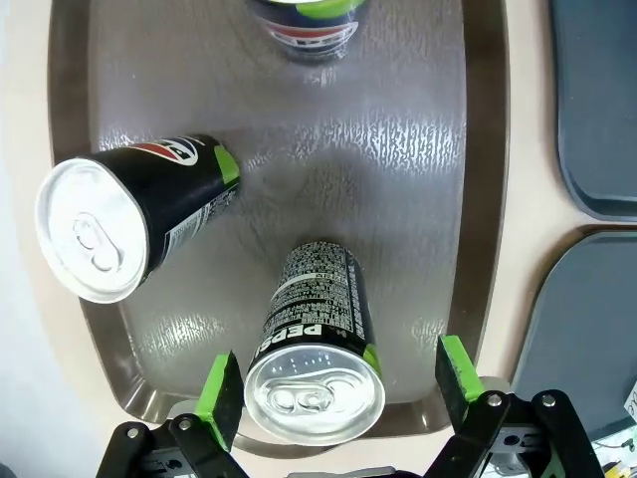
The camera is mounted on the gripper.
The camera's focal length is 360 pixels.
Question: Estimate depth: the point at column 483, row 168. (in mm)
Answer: 200

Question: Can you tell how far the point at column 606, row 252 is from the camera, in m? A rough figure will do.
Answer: 0.22

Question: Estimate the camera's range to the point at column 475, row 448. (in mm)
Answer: 71

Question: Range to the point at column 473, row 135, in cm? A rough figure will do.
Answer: 20

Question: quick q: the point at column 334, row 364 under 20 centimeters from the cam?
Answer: yes

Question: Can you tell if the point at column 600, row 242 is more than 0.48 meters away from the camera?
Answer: no

